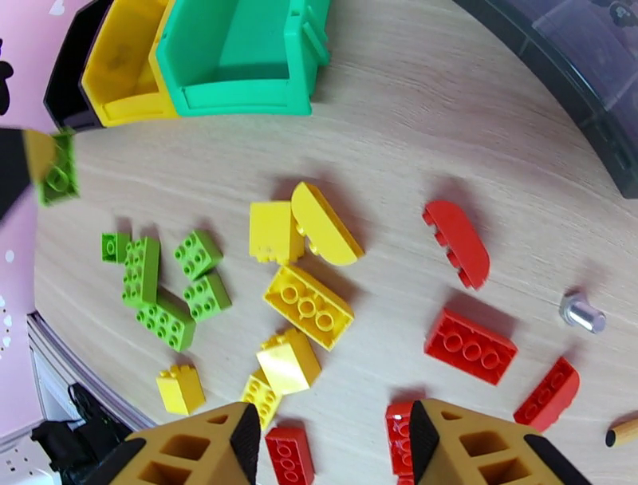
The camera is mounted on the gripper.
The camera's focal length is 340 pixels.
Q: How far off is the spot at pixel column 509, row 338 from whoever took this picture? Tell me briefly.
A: About 22.1 cm.
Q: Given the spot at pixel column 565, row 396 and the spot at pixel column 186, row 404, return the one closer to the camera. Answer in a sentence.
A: The spot at pixel column 565, row 396 is nearer the lens.
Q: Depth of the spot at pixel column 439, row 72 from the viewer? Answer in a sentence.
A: The depth is 22.0 cm.
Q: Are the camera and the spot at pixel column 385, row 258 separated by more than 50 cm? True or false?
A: false
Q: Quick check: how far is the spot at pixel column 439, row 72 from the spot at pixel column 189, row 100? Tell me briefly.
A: Roughly 19.9 cm in a straight line.
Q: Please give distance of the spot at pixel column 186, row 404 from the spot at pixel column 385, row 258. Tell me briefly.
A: 22.5 cm or so.
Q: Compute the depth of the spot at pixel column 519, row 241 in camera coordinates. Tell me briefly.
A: Maybe 21.5 cm.
